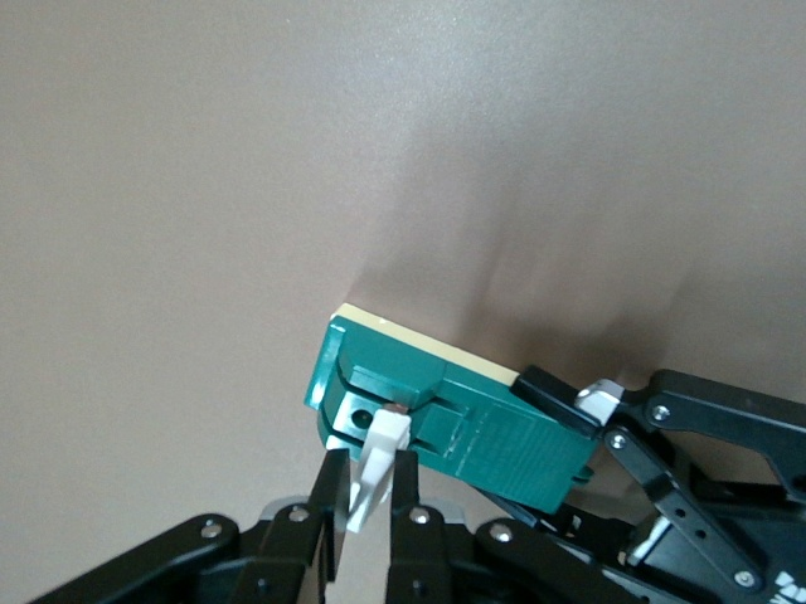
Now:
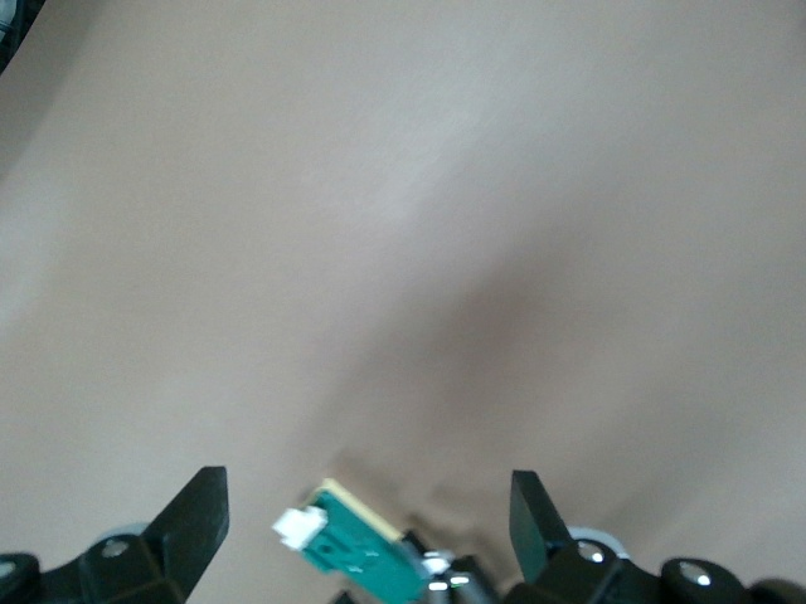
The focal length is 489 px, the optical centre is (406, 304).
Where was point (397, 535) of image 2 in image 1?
[507, 374]
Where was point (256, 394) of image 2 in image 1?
[167, 192]
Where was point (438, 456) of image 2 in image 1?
[534, 177]
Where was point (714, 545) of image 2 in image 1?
out of view
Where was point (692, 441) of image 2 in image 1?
out of view
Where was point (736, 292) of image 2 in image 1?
out of view
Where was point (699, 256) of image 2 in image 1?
out of view
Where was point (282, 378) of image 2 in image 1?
[194, 139]
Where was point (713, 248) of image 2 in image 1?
out of view
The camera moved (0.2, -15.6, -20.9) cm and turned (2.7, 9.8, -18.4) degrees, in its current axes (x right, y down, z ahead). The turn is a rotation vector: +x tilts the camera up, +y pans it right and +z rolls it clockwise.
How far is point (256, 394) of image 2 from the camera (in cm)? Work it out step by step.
In image 1: (167, 192)
Lens distortion: small
Without the rotation = (167, 192) rotated by (-2.7, -9.8, 18.4) degrees = (109, 117)
Shift in y = 117 - 394 = -277 px
Pixels from centre = 117 - 304 = -187 px
Depth = (focal length * move down - pixels from centre * move ahead) / shift = (489 * (-15.6) - (-187) * (-20.9)) / (-277) = (-7628.4 - 3908.3) / (-277) = -11536.7 / (-277) = 41.6 cm
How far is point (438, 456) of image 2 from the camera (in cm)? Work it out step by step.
In image 1: (534, 177)
Lens distortion: small
Without the rotation = (534, 177) rotated by (-2.7, -9.8, 18.4) degrees = (476, 237)
Shift in y = 237 - 456 = -219 px
Pixels from centre = 237 - 304 = -67 px
Depth = (focal length * move down - pixels from centre * move ahead) / shift = (489 * (-15.6) - (-67) * (-20.9)) / (-219) = (-7628.4 - 1400.3) / (-219) = -9028.7 / (-219) = 41.2 cm
